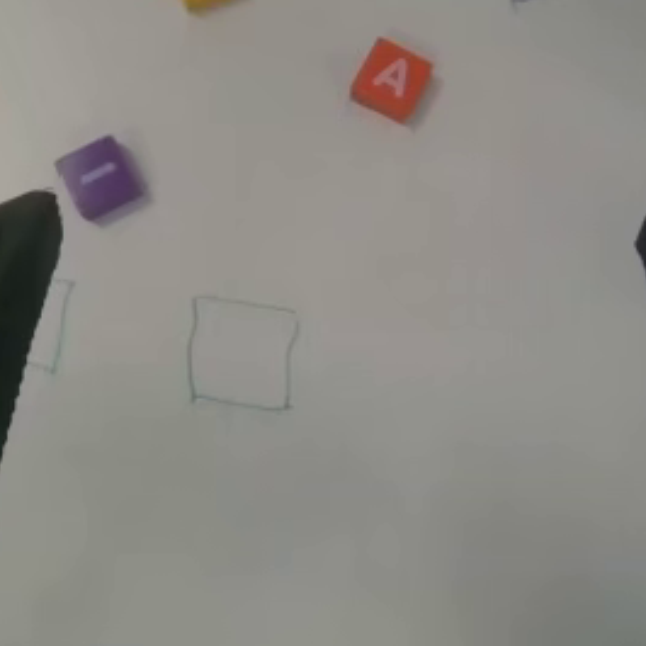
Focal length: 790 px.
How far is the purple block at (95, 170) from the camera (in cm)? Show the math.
True size ≈ 3.3 cm
Opposite edges: (83, 146), (115, 209)
Size in pixels = √((115 - 83)² + (209 - 146)²) = 71 px
Depth = focal length · true size / size in pixels = 790 · 3.3 / 71 = 36.7 cm
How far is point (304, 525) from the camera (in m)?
0.363
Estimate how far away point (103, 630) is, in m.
0.356
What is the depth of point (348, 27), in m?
0.399
